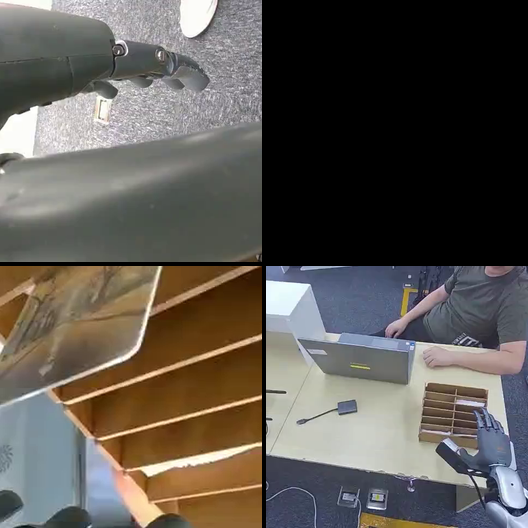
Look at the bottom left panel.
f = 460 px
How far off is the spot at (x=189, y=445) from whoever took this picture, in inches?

~8.5 inches.

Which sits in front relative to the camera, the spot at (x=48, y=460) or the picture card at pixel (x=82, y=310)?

The picture card at pixel (x=82, y=310).

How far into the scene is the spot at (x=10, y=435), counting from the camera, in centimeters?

~135.9 centimeters.

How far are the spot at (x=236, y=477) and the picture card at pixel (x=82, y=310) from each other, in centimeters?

~13.3 centimeters.

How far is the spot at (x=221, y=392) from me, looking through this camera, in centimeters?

~18.8 centimeters.

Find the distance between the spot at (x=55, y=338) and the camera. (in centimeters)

~12.2 centimeters.

